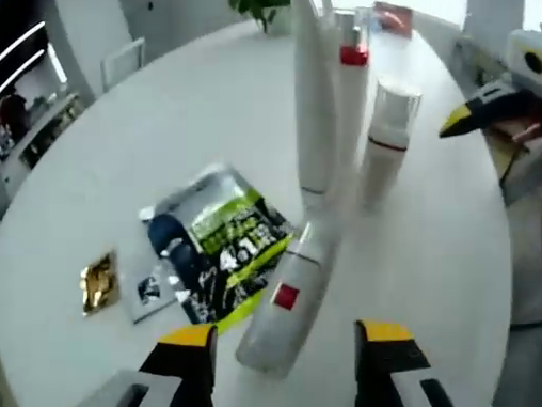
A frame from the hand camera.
Q: What depth would a depth sensor at the camera report for the spot at pixel [393, 348]? [centimeters]
A: 7.0 cm.
Q: Does the gap between the lens and the spot at pixel [114, 114] exceed 90 cm? (yes/no)
A: No.
Q: What's the camera's distance to the spot at pixel [288, 48]? [centimeters]
A: 55.7 cm.
Q: I'd like to know how much farther the spot at pixel [464, 175] is than the spot at pixel [253, 406] from where the camera is. [centimeters]
A: 9.8 cm.
Q: distance from camera to the spot at pixel [329, 319]? [centimeters]
A: 14.9 cm.
Q: what is distance of the spot at pixel [172, 67] to the camera
[centimeters]
A: 62.1 cm.
